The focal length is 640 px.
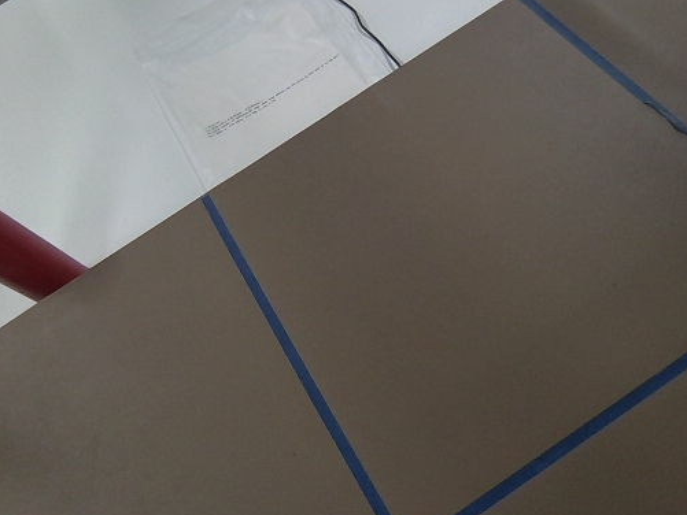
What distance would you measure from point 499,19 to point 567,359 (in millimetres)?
373

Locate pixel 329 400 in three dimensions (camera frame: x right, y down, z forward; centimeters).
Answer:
(-1.1, 12.1, 54.1)

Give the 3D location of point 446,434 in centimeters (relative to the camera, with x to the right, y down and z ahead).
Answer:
(8.2, 14.1, 50.4)

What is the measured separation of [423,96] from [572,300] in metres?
0.263

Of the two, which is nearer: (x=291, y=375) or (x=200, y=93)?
(x=291, y=375)

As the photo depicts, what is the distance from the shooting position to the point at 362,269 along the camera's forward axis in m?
0.586

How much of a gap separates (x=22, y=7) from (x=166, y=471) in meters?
0.898

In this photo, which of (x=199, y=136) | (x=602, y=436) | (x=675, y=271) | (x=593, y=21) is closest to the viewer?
(x=602, y=436)

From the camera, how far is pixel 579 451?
471mm

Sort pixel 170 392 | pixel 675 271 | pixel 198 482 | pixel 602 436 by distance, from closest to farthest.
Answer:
pixel 602 436
pixel 675 271
pixel 198 482
pixel 170 392

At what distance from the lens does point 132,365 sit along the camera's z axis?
608 mm

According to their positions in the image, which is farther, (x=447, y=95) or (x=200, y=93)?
(x=200, y=93)

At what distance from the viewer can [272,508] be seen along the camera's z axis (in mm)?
516

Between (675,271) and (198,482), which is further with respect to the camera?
(198,482)

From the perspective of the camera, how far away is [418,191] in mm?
605

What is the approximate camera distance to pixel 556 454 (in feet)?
1.559

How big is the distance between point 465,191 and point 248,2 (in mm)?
533

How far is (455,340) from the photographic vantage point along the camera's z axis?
1.750 ft

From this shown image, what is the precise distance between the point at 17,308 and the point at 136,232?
18.0 centimetres

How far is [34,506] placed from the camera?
574 millimetres

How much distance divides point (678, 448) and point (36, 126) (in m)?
0.917

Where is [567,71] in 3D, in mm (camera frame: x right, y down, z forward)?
(220, -183, 619)

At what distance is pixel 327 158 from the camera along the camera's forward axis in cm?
65.1
